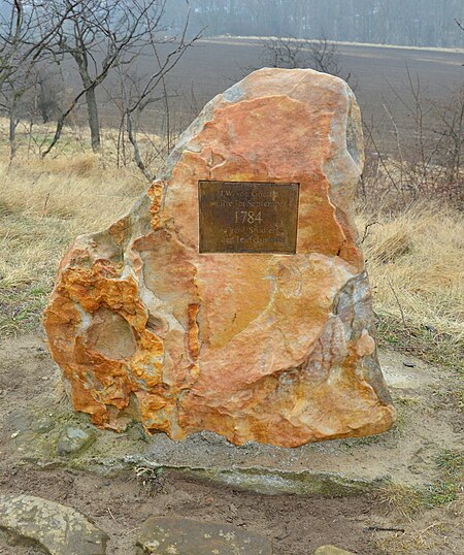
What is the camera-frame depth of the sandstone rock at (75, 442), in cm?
283.4
